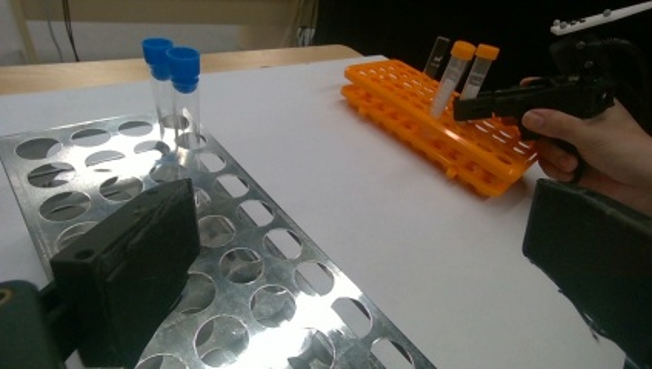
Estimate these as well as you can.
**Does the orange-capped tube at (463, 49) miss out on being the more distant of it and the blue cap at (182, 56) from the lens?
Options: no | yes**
no

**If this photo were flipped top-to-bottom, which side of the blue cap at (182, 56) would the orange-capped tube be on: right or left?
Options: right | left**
right

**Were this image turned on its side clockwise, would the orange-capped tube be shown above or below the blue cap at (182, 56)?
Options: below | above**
below

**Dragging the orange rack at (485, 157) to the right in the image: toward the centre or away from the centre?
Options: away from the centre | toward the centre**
away from the centre

